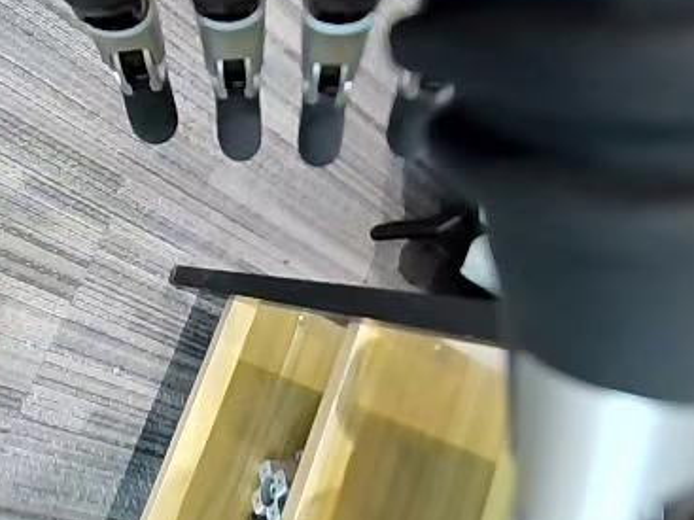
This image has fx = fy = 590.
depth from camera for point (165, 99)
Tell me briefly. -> 7.0 inches.
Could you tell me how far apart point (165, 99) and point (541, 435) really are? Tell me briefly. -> 6.0 inches or so.
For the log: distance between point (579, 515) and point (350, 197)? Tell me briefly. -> About 29.7 inches.
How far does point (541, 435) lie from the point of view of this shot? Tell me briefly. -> Maybe 2.5 inches.
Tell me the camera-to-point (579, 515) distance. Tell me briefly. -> It's 2.6 inches away.
